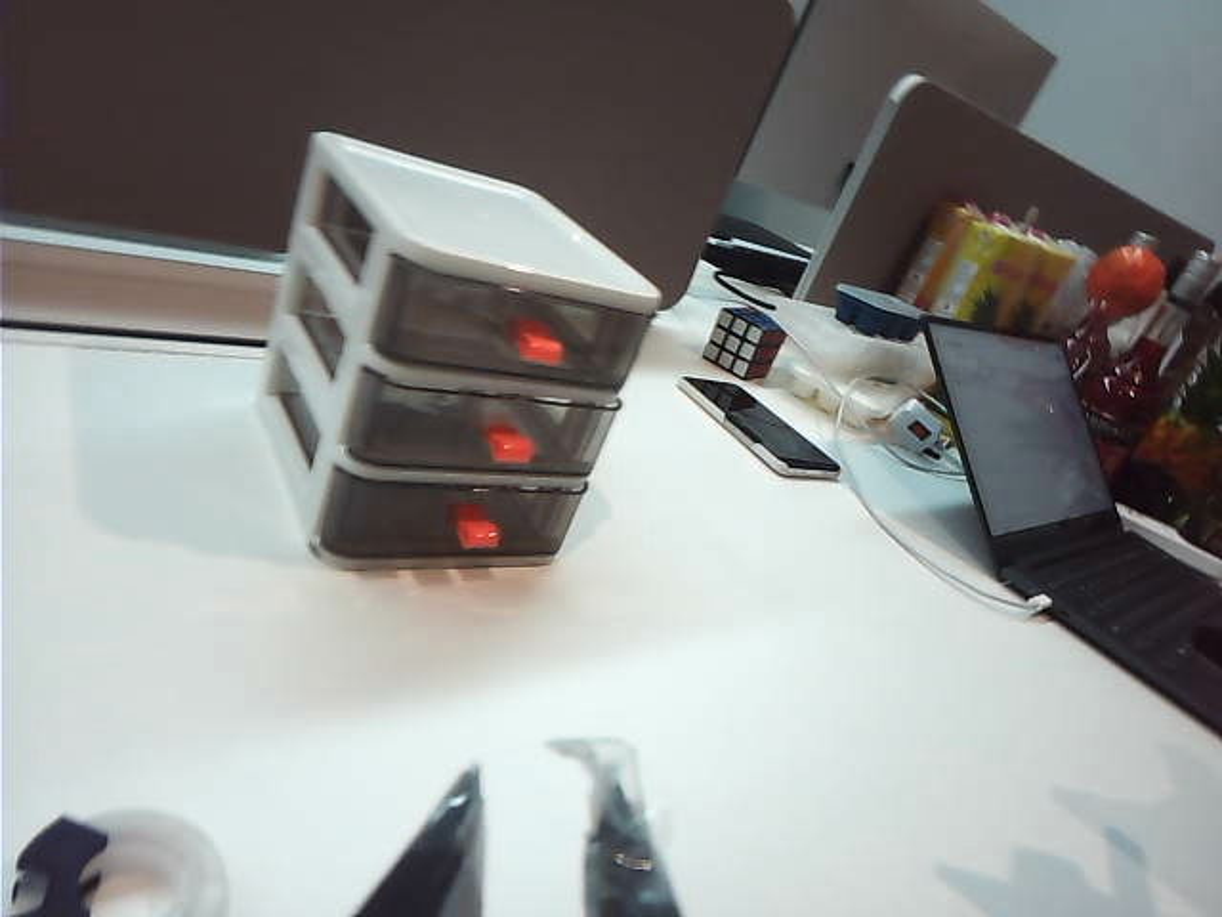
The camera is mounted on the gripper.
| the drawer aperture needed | 3.9 centimetres. |
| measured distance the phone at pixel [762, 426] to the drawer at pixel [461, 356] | 44.8 centimetres. |
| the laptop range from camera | 80.5 centimetres. |
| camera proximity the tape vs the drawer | The tape. |
